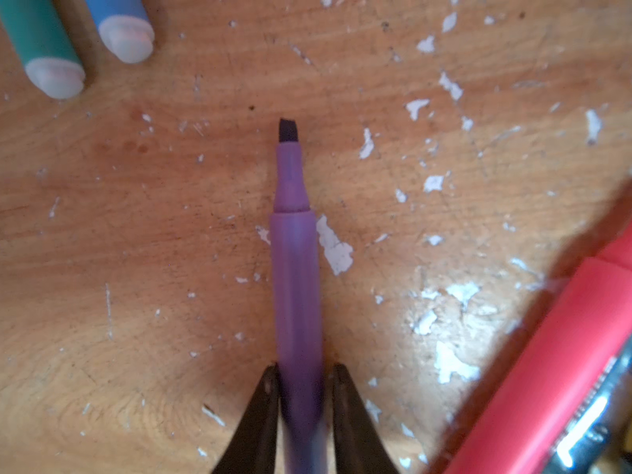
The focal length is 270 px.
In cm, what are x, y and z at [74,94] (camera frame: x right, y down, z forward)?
(-8.9, -4.9, 9.1)

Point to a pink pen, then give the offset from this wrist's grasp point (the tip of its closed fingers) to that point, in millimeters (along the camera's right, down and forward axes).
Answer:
(572,348), offset (78, -19, -16)

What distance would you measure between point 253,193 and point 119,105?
58 mm

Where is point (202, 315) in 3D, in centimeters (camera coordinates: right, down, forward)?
(-4.4, 2.8, 10.0)

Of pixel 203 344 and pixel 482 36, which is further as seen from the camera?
pixel 203 344

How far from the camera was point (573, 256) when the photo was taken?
0.088m

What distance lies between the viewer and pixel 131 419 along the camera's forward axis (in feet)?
0.361

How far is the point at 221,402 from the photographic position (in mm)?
105

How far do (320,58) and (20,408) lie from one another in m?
0.186

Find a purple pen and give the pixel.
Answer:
(294, 266)

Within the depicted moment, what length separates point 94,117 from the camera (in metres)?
0.092

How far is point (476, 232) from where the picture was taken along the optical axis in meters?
0.088

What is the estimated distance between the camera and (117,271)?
0.100 meters

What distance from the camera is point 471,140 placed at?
84mm

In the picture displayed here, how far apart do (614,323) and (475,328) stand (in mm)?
32

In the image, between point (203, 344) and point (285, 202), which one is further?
point (203, 344)

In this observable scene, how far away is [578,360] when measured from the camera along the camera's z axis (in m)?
0.079

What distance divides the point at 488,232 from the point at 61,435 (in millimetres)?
189
